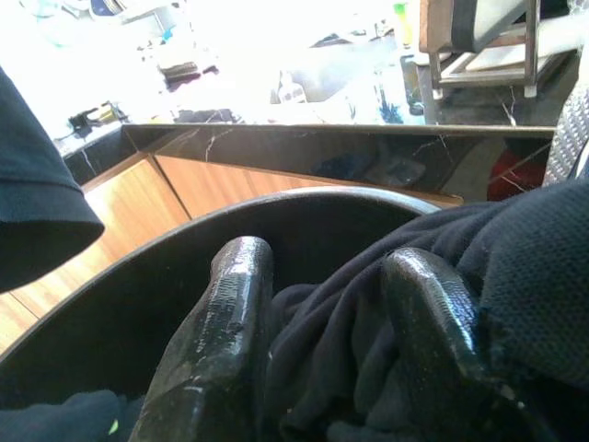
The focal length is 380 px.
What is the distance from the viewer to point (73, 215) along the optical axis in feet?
0.69

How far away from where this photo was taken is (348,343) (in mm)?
116

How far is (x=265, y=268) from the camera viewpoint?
0.08m

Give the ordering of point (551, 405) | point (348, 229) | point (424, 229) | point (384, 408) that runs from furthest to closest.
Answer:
point (348, 229), point (424, 229), point (384, 408), point (551, 405)

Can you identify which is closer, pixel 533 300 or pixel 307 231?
pixel 533 300

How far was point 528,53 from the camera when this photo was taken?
14.20 inches

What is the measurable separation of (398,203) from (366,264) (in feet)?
0.22

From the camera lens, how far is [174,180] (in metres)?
1.02

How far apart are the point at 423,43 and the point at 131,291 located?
368mm

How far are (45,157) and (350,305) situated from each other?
0.20 metres

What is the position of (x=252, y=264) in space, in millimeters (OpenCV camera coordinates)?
(-10, 10, 80)

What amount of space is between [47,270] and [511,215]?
24.4 cm

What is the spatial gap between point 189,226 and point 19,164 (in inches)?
3.66

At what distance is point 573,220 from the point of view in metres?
0.05

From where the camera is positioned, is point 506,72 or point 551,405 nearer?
point 551,405

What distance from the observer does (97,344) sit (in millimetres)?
247

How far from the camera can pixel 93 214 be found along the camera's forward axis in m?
0.24

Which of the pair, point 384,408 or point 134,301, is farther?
point 134,301

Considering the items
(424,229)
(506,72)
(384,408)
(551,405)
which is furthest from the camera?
(506,72)

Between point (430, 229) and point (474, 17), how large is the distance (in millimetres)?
286

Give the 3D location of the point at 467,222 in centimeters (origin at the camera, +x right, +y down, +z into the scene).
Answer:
(4.3, 0.1, 9.4)

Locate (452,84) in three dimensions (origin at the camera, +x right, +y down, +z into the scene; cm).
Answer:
(17.8, -15.4, 42.7)

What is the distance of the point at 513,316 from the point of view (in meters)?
0.06
